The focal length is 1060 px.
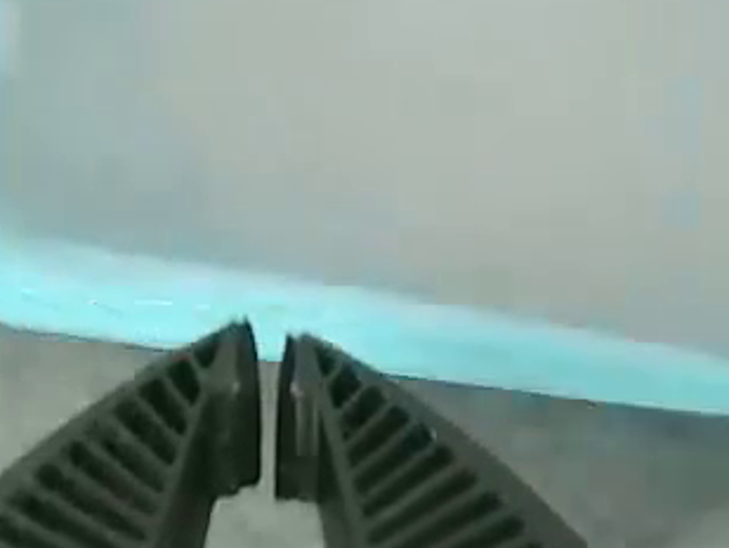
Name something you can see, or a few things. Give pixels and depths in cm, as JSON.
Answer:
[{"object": "pouch", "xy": [442, 24], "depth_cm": 23.3}]

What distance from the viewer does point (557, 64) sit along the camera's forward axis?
0.775ft

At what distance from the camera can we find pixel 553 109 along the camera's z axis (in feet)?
0.772

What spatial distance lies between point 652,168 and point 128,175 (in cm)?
11.5

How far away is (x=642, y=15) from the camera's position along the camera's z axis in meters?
0.241

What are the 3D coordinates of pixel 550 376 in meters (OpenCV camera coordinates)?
(0.037, 0.020, 0.216)

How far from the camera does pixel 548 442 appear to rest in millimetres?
229

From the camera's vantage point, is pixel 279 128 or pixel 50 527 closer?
pixel 50 527

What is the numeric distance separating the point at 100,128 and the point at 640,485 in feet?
0.446

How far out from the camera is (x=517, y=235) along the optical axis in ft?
0.759

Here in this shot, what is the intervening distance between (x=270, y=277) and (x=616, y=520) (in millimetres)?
89

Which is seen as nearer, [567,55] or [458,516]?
[458,516]

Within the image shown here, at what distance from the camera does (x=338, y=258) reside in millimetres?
225

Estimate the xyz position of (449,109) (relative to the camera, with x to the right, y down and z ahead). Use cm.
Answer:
(1.9, -3.6, 23.1)

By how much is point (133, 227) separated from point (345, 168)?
4.6 cm

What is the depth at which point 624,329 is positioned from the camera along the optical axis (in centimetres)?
23.3

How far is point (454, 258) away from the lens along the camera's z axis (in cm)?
22.9
